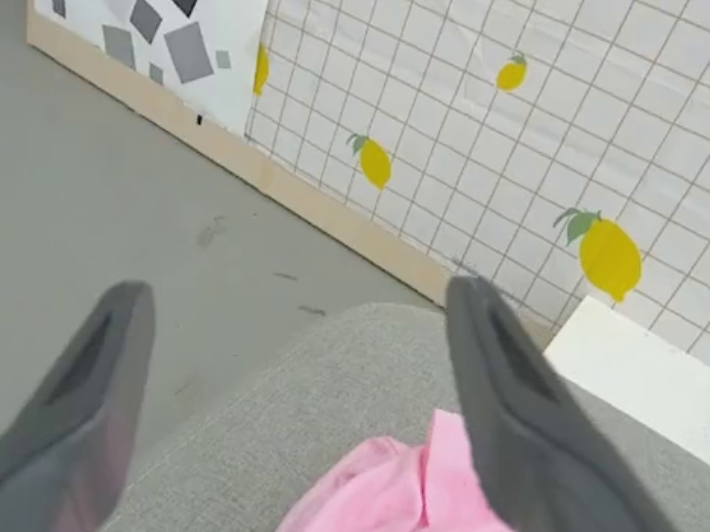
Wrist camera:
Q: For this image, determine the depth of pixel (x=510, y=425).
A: Roughly 9.9 centimetres
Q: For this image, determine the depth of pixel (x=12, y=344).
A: Roughly 84.9 centimetres
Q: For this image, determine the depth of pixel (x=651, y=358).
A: Roughly 94.4 centimetres
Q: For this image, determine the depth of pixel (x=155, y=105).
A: Roughly 129.1 centimetres
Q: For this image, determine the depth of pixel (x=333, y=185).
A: Roughly 115.8 centimetres
